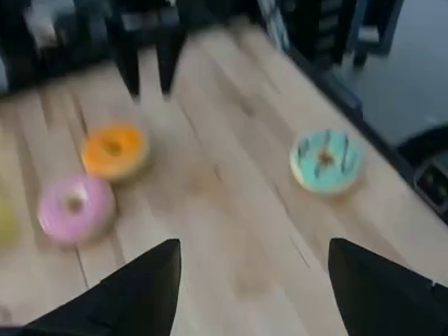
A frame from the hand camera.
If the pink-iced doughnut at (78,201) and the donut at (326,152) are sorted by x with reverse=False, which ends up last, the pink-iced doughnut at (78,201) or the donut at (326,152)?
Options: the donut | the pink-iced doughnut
the donut
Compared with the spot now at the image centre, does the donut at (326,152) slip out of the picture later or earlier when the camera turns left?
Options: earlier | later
earlier
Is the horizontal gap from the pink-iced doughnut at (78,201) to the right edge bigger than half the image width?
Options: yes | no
yes
